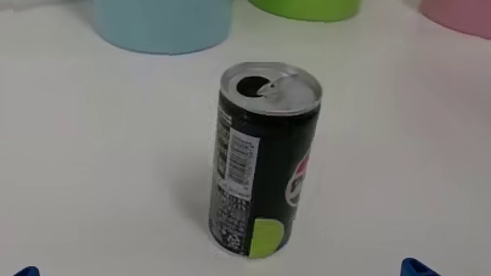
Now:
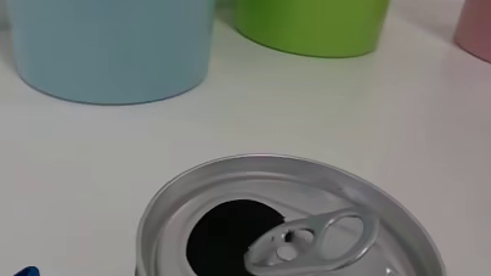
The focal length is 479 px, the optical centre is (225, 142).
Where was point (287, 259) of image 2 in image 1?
[271, 91]
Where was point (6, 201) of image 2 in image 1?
[113, 108]
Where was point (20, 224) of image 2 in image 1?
[124, 119]
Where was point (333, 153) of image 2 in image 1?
hidden
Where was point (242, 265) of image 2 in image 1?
[256, 93]
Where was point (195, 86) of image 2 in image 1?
[221, 42]
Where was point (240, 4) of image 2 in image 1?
out of view
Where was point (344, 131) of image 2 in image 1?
[323, 72]
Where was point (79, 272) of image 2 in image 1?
[163, 142]
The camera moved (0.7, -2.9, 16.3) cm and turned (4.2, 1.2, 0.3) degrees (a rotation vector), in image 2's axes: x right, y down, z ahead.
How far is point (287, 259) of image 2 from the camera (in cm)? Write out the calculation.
In image 1: (271, 91)
Lens distortion: small
With the camera's turn undone = (271, 91) rotated by (-4.2, -1.2, -0.3) degrees = (261, 126)
Disparity in y = 126 - 259 = -133 px
Pixels from centre = 126 - 142 = -16 px
Depth = (focal length * move down - pixels from centre * move ahead) / disparity = (479 * (-2.9) - (-16) * 16.3) / (-133) = (-1389.1 - (-260.8)) / (-133) = -1128.3 / (-133) = 8.5 cm
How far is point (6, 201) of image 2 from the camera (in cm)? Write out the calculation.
In image 1: (113, 108)
Lens distortion: small
With the camera's turn undone = (113, 108) rotated by (-4.2, -1.2, -0.3) degrees = (103, 144)
Disparity in x = 103 - 6 = 97 px
Pixels from centre = 103 - 225 = -122 px
Depth = (focal length * move right - pixels from centre * move ahead) / disparity = (479 * 0.7 - (-122) * 16.3) / 97 = (335.3 - (-1988.6)) / 97 = 2323.9 / 97 = 24.0 cm
